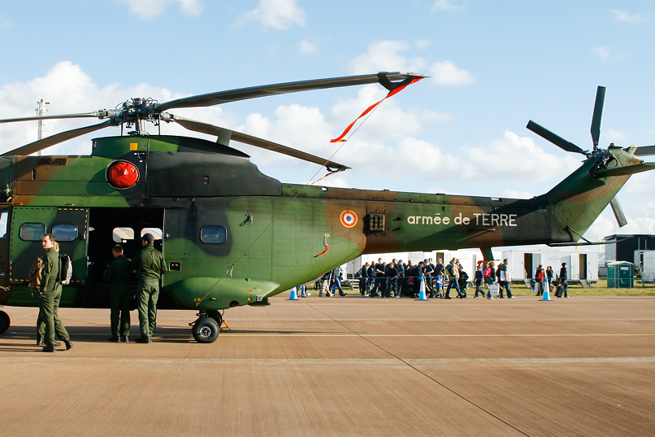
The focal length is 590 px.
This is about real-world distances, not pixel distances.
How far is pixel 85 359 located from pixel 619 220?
12.1 metres

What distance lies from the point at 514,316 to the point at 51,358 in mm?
12627

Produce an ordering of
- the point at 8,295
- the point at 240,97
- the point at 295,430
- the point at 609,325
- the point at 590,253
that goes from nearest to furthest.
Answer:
the point at 295,430, the point at 240,97, the point at 8,295, the point at 609,325, the point at 590,253

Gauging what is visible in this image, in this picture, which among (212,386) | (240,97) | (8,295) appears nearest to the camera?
(212,386)

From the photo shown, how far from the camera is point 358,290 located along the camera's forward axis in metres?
33.8

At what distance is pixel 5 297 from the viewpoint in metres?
10.5

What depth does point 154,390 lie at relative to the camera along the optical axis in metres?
6.59

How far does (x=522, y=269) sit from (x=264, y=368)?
37.0 metres

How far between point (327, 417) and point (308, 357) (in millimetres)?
3378

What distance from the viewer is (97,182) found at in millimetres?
10655

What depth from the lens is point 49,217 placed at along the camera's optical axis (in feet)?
34.4

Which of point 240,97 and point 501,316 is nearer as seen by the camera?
point 240,97

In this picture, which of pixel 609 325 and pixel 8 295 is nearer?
pixel 8 295

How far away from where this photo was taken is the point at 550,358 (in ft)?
31.1

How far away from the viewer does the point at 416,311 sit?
727 inches

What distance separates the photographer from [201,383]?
700 cm

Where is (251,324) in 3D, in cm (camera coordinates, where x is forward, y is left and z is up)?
(1385, 179, -248)

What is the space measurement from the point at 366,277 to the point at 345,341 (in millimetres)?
17859

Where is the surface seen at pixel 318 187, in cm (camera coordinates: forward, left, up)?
(1184, 19, 61)

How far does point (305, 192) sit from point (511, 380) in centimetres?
552

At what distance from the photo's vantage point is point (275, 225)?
1131cm

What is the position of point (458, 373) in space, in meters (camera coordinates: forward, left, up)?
(8.09, -1.77, -2.09)
